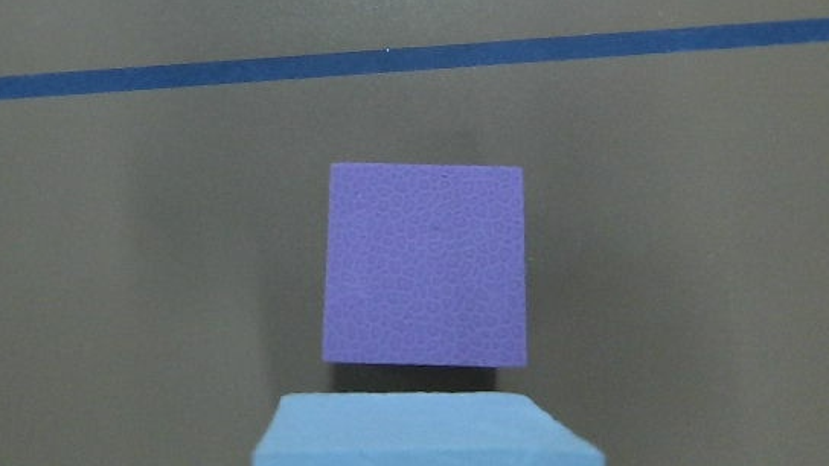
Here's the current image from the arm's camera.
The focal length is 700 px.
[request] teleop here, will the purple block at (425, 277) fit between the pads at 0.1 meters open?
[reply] yes
